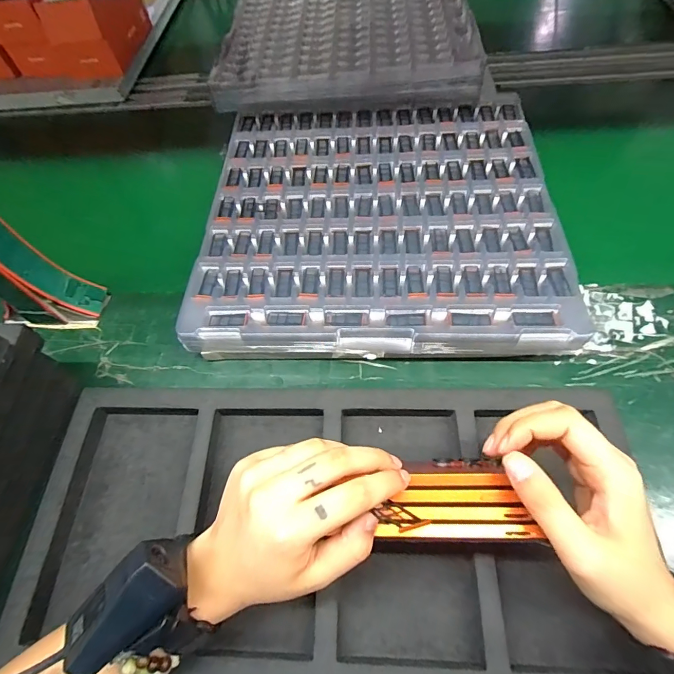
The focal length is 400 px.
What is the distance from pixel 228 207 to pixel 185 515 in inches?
13.47

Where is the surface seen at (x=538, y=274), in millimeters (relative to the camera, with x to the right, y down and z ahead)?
(202, -63, 400)

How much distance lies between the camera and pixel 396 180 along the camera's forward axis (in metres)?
0.486

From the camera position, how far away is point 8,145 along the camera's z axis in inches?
34.73

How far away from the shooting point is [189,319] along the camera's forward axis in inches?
15.88

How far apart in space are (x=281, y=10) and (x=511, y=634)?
88.9 cm

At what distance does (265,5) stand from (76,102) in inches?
14.63

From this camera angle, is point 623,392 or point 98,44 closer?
point 623,392

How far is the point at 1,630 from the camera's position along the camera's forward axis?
0.297 m

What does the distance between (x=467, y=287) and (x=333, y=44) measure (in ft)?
1.451

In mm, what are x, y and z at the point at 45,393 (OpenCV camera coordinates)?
(-274, 53, 374)

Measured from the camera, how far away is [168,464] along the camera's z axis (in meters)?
0.368

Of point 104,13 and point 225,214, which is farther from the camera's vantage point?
point 104,13

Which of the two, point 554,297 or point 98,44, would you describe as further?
point 98,44

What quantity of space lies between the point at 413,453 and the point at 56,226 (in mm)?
997

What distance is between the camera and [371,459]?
0.254 m

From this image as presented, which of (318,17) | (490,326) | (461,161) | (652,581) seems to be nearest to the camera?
(652,581)

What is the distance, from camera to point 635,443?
0.353m

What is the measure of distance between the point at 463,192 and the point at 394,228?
3.94 inches

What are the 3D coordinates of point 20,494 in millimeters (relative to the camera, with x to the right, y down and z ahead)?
(-282, 140, 355)

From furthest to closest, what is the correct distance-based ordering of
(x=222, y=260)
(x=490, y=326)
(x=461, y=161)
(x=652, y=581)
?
(x=461, y=161) → (x=222, y=260) → (x=490, y=326) → (x=652, y=581)

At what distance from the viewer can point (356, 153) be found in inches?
20.35

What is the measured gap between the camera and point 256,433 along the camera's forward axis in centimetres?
37.7
